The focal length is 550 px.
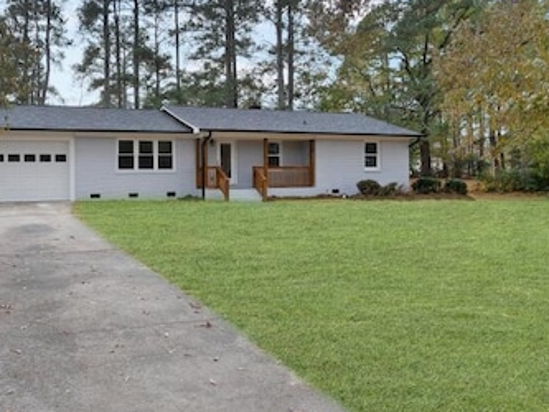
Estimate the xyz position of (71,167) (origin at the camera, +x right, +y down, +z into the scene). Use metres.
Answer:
(-6.47, -1.23, 16.76)

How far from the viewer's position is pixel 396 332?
476 centimetres

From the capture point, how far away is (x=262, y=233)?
10232mm

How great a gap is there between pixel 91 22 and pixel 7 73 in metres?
23.1

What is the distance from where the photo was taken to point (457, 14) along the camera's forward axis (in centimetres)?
2595

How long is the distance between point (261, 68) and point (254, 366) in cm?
2743

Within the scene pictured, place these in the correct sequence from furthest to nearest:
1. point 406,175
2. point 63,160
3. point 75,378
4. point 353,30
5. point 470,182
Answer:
1. point 470,182
2. point 406,175
3. point 63,160
4. point 353,30
5. point 75,378

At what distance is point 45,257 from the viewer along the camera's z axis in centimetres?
740

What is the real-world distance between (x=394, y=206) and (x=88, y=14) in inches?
751

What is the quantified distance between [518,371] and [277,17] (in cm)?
2601

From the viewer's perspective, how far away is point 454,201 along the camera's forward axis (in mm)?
18346

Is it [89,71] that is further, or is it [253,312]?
[89,71]

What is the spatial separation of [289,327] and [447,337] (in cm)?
127

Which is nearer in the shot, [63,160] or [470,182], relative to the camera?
[63,160]

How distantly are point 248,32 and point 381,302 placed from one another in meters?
25.0

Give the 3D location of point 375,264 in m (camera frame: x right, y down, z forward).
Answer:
(1.31, 0.77, 7.60)

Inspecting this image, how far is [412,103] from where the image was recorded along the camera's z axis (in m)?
27.8

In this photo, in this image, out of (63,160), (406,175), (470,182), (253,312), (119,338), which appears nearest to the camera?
(119,338)

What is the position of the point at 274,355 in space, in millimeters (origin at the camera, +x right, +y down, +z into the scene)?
(-17, 1094, 4130)

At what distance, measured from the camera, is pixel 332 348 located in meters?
4.30

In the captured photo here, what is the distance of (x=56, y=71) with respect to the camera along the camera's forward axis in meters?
28.3

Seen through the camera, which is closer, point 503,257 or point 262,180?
point 503,257

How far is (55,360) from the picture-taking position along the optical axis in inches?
150
